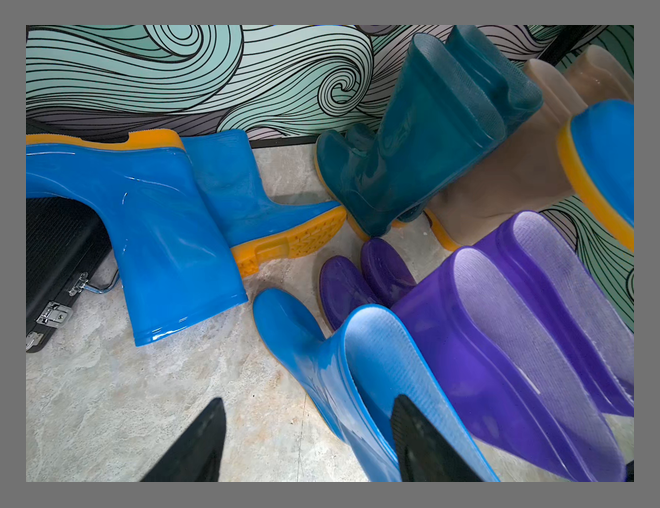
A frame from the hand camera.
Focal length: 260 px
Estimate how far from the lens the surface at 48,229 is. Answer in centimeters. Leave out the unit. 33.2
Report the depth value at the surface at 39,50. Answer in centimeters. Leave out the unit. 33.3
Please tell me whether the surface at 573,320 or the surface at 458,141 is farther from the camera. surface at 458,141
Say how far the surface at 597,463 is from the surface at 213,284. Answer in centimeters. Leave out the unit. 39.4
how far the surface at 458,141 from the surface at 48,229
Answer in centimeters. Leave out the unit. 55.2
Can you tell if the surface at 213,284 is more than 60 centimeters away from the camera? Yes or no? no
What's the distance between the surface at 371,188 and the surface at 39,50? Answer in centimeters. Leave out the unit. 51.9
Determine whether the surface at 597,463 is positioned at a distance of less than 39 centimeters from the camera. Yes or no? yes
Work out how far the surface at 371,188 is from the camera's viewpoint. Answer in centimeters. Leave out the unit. 44.3
